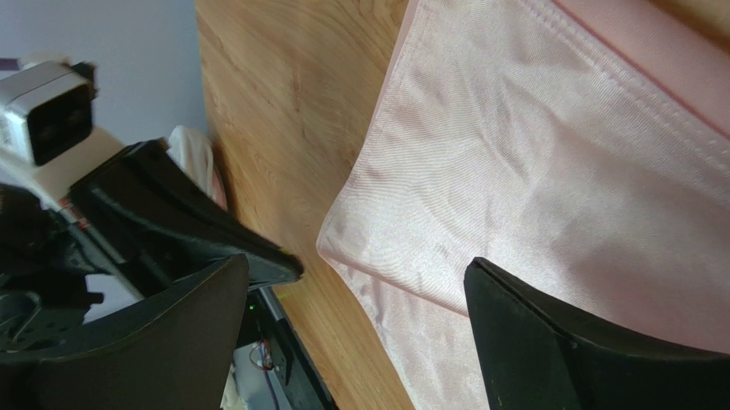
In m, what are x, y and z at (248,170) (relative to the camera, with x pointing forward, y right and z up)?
(0.505, -0.141, 0.041)

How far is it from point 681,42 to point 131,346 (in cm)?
15.1

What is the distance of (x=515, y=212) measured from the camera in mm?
176

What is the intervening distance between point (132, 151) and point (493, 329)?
226 mm

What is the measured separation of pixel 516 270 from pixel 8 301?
33.4 centimetres

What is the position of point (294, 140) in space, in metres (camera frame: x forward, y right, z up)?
(0.363, -0.061, 0.055)

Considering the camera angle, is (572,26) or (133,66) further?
(133,66)

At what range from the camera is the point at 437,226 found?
222 mm

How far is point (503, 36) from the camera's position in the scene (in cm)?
16.2

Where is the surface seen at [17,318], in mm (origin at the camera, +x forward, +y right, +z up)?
(289, -247, -81)

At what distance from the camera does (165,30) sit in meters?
0.587

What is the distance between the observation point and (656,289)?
134 mm

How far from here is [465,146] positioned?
0.631ft

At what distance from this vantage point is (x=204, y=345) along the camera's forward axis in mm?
108

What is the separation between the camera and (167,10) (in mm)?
571

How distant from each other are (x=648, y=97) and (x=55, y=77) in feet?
0.835

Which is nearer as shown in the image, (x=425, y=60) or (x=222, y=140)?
(x=425, y=60)

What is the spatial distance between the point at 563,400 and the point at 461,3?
155 mm

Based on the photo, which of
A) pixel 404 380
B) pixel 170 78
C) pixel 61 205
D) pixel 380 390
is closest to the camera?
pixel 61 205

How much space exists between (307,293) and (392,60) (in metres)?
0.270

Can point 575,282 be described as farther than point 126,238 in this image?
No

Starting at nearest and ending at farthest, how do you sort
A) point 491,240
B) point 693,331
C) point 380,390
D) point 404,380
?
1. point 693,331
2. point 491,240
3. point 404,380
4. point 380,390

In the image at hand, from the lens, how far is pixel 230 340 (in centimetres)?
12.9
